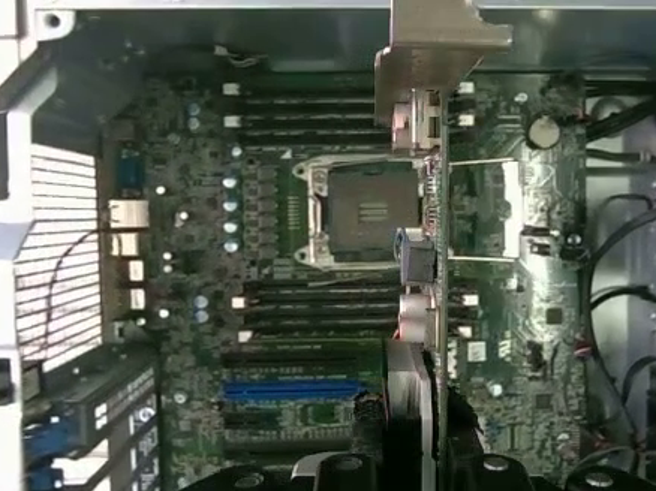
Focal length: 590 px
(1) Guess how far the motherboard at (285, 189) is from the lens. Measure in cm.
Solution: ~38.9 cm
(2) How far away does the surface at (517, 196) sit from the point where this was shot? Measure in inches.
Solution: ~13.2 in
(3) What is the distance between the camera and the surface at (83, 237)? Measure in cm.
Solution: ~34.2 cm
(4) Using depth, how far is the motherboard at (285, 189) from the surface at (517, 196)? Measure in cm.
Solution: ~14.8 cm
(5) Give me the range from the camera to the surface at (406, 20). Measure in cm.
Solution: ~11.6 cm
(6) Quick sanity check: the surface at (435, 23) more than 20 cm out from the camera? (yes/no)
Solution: no
